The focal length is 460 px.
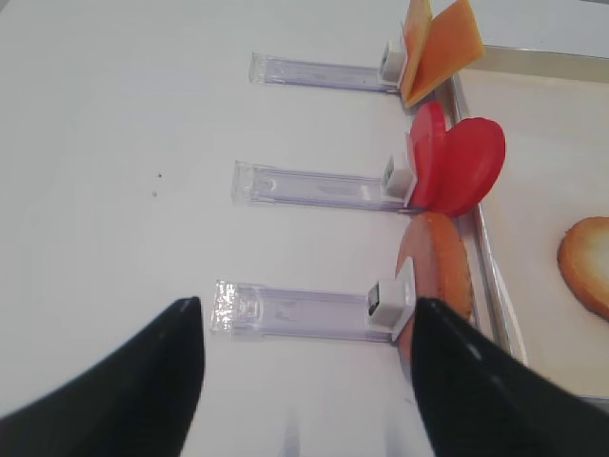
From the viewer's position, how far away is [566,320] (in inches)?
13.83

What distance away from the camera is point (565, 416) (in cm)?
6.9

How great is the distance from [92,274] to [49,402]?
0.292 metres

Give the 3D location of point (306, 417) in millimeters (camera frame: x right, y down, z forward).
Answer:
(1, 133, 296)

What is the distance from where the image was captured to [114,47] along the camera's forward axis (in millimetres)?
484

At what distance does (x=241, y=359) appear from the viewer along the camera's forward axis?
313mm

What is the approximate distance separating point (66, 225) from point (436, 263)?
0.903 ft

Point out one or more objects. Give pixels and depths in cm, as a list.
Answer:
- tray (533,286): 36.5 cm

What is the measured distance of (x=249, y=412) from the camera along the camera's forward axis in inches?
11.61

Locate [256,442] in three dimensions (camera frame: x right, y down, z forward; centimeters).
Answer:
(-3.0, 14.3, 28.6)

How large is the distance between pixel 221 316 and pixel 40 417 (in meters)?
0.267

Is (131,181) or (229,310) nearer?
(229,310)

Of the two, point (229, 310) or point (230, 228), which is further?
point (230, 228)

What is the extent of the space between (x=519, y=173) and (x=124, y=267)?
0.348 meters

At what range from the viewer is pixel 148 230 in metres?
0.363

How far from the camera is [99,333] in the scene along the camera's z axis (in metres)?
0.315

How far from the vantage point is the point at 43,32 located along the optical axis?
49.0 centimetres

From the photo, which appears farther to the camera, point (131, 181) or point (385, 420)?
point (131, 181)
